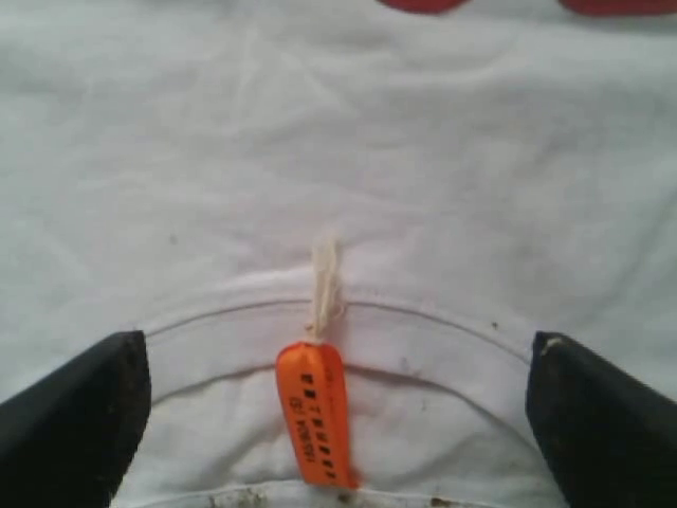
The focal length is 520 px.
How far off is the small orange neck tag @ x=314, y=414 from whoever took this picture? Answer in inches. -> approximately 5.1 inches
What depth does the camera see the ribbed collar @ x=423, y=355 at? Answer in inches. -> approximately 5.8 inches
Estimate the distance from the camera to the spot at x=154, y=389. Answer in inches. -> approximately 6.0 inches
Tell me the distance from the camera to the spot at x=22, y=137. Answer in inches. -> approximately 5.6 inches
